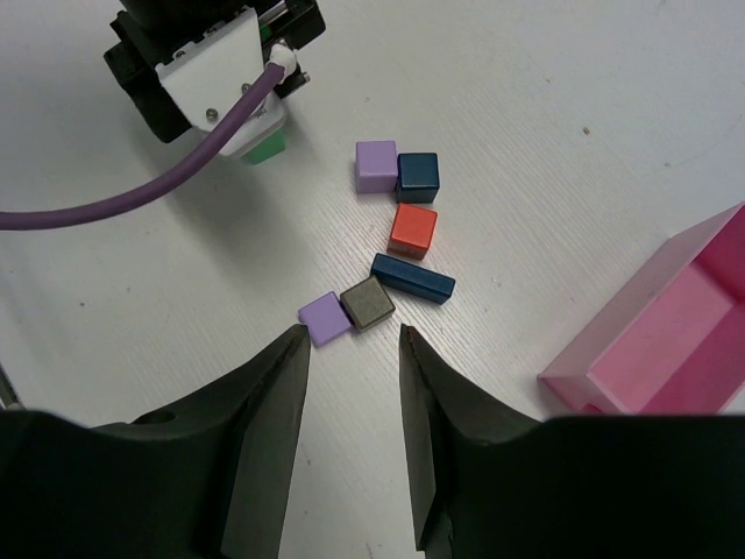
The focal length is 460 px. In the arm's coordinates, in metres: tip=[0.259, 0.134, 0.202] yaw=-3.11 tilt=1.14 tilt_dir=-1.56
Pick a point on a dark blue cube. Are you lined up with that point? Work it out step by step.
Dark blue cube: pixel (418, 175)
Spot straight below the gripper: (350, 373)
Offset right in the picture ~ 0.048 m
Offset up in the picture ~ 0.143 m
Picture right, in the arm's axes = (cos(yaw), sin(yaw)) = (cos(-3.11), sin(-3.11)) = (-1.000, -0.032)
Picture up, in the arm's axes = (-sin(yaw), cos(yaw)) = (0.032, -1.000)
Move = offset right * picture right + offset up * picture up = 0.048 * (-1.000, -0.032) + 0.143 * (0.032, -1.000) = (-0.043, -0.145) m
Goal = tip + move = (0.259, 0.134) + (-0.043, -0.145) = (0.216, -0.011) m
Distance to move = sqrt((-0.043)**2 + (-0.145)**2) = 0.151 m
Lined up (within 0.02 m)? 0.151 >= 0.02, so no
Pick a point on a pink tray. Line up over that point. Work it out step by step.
Pink tray: pixel (652, 351)
Spot straight below the gripper: (350, 373)
Offset right in the picture ~ 0.231 m
Offset up in the picture ~ 0.019 m
Picture right, in the arm's axes = (cos(yaw), sin(yaw)) = (cos(-3.11), sin(-3.11)) = (-1.000, -0.032)
Picture up, in the arm's axes = (-sin(yaw), cos(yaw)) = (0.032, -1.000)
Move = offset right * picture right + offset up * picture up = 0.231 * (-1.000, -0.032) + 0.019 * (0.032, -1.000) = (-0.230, -0.026) m
Goal = tip + move = (0.259, 0.134) + (-0.230, -0.026) = (0.029, 0.108) m
Distance to move = sqrt((-0.230)**2 + (-0.026)**2) = 0.231 m
Already lined up (within 0.02 m)? 0.231 >= 0.02, so no
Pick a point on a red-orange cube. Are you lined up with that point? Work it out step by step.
Red-orange cube: pixel (413, 228)
Spot straight below the gripper: (350, 373)
Offset right in the picture ~ 0.043 m
Offset up in the picture ~ 0.101 m
Picture right, in the arm's axes = (cos(yaw), sin(yaw)) = (cos(-3.11), sin(-3.11)) = (-1.000, -0.032)
Picture up, in the arm's axes = (-sin(yaw), cos(yaw)) = (0.032, -1.000)
Move = offset right * picture right + offset up * picture up = 0.043 * (-1.000, -0.032) + 0.101 * (0.032, -1.000) = (-0.040, -0.102) m
Goal = tip + move = (0.259, 0.134) + (-0.040, -0.102) = (0.219, 0.032) m
Distance to move = sqrt((-0.040)**2 + (-0.102)**2) = 0.110 m
Lined up (within 0.02 m)? 0.110 >= 0.02, so no
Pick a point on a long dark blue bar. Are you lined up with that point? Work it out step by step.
Long dark blue bar: pixel (413, 278)
Spot straight below the gripper: (350, 373)
Offset right in the picture ~ 0.044 m
Offset up in the picture ~ 0.065 m
Picture right, in the arm's axes = (cos(yaw), sin(yaw)) = (cos(-3.11), sin(-3.11)) = (-1.000, -0.032)
Picture up, in the arm's axes = (-sin(yaw), cos(yaw)) = (0.032, -1.000)
Move = offset right * picture right + offset up * picture up = 0.044 * (-1.000, -0.032) + 0.065 * (0.032, -1.000) = (-0.042, -0.066) m
Goal = tip + move = (0.259, 0.134) + (-0.042, -0.066) = (0.217, 0.068) m
Distance to move = sqrt((-0.042)**2 + (-0.066)**2) = 0.078 m
Lined up (within 0.02 m)? 0.078 >= 0.02, so no
